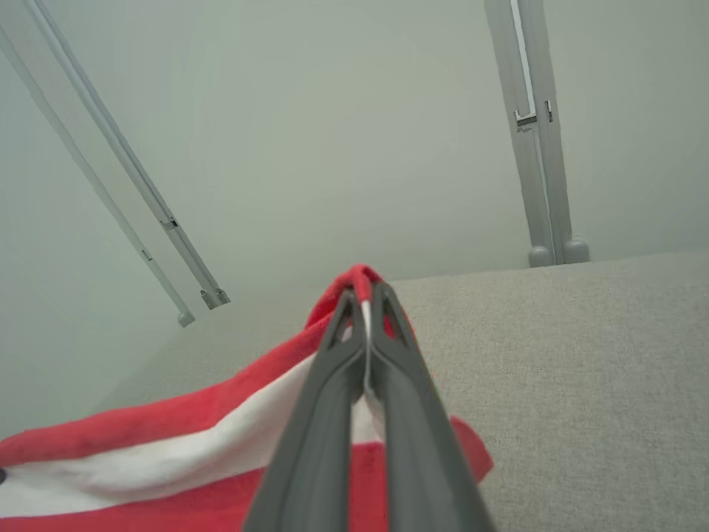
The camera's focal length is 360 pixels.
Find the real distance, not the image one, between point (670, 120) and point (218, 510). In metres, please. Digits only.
0.734

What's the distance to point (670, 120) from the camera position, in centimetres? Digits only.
53.6

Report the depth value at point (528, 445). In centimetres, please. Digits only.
25.4

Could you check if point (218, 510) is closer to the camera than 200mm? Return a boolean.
True

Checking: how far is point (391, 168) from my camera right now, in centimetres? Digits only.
75.4

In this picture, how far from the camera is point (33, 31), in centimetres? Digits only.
83.4

